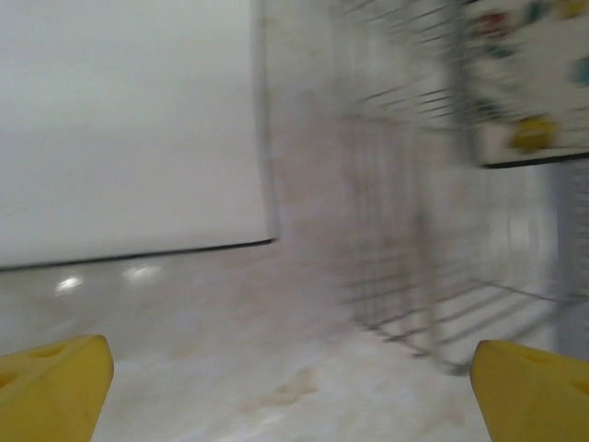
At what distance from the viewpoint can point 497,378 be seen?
84 mm

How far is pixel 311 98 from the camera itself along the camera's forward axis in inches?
12.98

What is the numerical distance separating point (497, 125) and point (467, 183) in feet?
0.280

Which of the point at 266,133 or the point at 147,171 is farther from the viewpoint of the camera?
the point at 266,133

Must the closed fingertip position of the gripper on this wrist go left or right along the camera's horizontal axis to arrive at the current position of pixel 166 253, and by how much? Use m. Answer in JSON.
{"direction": "left", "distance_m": 0.085}

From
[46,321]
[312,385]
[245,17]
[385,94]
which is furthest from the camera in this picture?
[385,94]

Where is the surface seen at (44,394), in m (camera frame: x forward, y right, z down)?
(0.071, -0.048, 0.034)

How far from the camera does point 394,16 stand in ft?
1.327

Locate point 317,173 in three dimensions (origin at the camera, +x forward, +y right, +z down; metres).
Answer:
(0.331, 0.026, -0.046)

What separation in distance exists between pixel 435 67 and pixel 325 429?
431 mm

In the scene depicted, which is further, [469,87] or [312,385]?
[469,87]

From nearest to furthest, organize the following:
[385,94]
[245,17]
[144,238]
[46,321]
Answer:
[46,321], [144,238], [245,17], [385,94]

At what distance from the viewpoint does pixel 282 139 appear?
0.309 metres

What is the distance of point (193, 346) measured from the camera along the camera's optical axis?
257mm

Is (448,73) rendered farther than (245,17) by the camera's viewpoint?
Yes

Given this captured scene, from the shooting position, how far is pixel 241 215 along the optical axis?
28.3cm

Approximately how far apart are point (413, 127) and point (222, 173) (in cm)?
25.6

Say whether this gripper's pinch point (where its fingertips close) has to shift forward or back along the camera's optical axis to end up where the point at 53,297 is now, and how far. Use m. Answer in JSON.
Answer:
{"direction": "forward", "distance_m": 0.114}

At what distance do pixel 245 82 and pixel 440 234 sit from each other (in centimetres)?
30.1

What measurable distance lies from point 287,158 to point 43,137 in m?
0.175

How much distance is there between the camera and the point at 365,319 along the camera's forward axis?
1.190ft

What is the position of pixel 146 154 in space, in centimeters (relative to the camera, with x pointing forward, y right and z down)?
(24.2, -9.5, -4.7)

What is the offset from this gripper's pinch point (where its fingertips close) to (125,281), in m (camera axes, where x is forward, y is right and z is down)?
(0.138, -0.105, 0.003)

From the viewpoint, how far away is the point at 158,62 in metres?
0.248

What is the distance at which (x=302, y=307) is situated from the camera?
316 mm

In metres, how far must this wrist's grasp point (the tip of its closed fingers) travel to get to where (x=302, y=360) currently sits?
0.236

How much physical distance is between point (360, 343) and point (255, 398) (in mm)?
122
